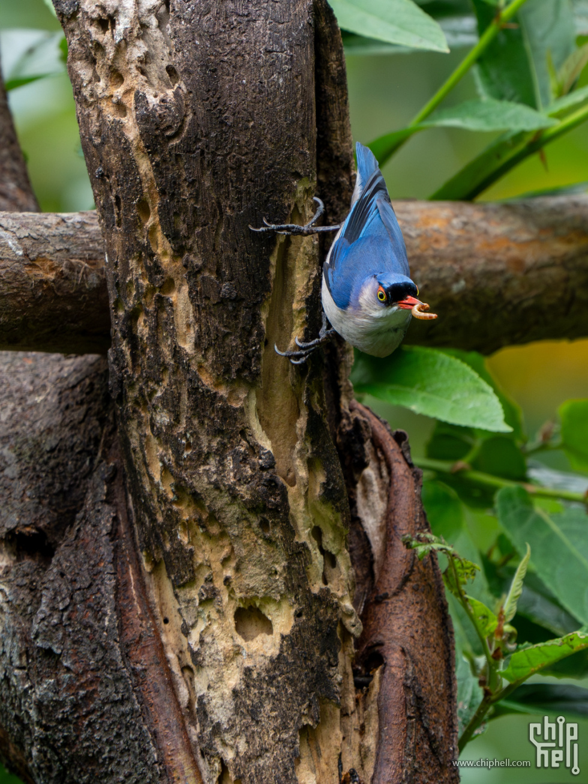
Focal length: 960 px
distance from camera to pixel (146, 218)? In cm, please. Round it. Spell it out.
Forty-six centimetres.
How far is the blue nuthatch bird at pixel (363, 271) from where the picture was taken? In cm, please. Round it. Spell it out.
Forty-seven centimetres.
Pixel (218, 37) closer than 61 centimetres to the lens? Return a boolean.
True
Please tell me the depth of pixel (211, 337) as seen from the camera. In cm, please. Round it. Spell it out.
Forty-six centimetres.
